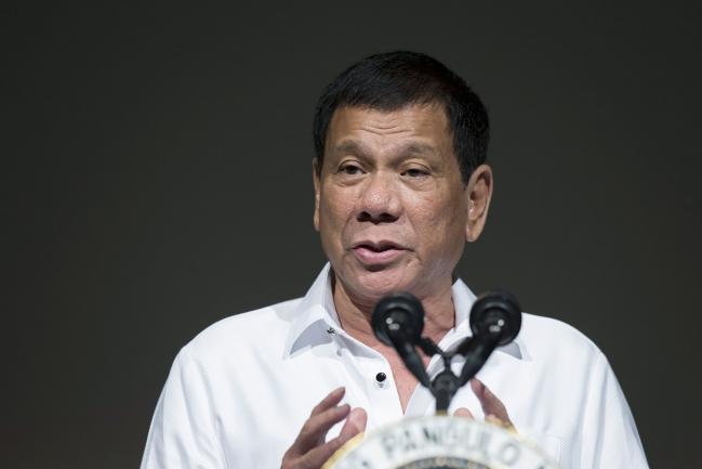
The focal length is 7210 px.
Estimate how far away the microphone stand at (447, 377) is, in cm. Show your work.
Edge pixels: (400, 347), (498, 347)
Actual size across the view ≈ 8.4 cm
Size in the image = 498 − 400 = 98 px
Distance from the camera = focal length × actual size ÷ size in the image = 7210 × 8.4 ÷ 98 = 618.0 cm
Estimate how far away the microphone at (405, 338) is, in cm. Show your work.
Edge pixels: (412, 295), (420, 383)
Actual size across the view ≈ 7.5 cm
Size in the image = √((420 − 412)² + (383 − 295)²) = 88 px
Distance from the camera = focal length × actual size ÷ size in the image = 7210 × 7.5 ÷ 88 = 614.5 cm
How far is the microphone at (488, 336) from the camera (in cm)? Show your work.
Edge pixels: (489, 292), (461, 386)
Actual size across the view ≈ 8.3 cm
Size in the image = √((489 − 461)² + (386 − 292)²) = 98 px
Distance from the camera = focal length × actual size ÷ size in the image = 7210 × 8.3 ÷ 98 = 610.6 cm
